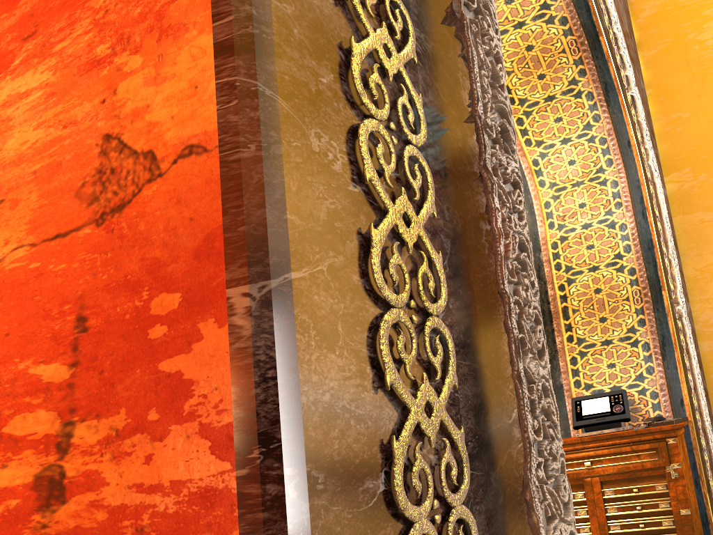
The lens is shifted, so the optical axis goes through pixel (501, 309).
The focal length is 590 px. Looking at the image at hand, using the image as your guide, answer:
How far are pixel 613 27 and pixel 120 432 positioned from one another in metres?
4.50

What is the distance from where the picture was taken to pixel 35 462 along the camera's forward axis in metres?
0.86

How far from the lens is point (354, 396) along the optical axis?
85cm

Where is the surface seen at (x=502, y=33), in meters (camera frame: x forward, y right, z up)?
(4.52, -0.01, 2.11)

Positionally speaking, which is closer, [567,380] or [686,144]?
[567,380]

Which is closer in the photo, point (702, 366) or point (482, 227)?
point (482, 227)

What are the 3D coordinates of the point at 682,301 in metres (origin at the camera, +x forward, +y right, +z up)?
(4.81, 1.48, 0.07)

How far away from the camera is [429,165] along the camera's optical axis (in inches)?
48.7

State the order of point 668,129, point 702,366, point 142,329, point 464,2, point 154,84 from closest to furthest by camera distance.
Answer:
point 142,329 < point 154,84 < point 464,2 < point 702,366 < point 668,129

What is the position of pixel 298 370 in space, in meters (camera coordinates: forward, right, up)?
(0.76, -0.26, -0.08)

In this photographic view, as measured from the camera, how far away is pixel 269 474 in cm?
70

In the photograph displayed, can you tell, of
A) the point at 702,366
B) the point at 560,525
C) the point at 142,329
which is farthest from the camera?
the point at 702,366

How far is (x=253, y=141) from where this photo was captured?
31.1 inches

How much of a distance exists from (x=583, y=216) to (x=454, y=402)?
4.26 meters

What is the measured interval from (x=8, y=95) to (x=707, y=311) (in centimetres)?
646

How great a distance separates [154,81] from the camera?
860 millimetres

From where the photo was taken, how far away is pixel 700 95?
695 centimetres

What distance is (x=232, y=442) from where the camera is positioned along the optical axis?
72 cm

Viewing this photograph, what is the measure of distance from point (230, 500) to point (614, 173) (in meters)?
4.78

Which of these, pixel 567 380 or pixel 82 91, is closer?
pixel 82 91

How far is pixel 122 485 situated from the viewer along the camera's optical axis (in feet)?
2.57

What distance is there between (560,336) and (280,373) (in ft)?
14.7

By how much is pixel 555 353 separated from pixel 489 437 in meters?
3.94
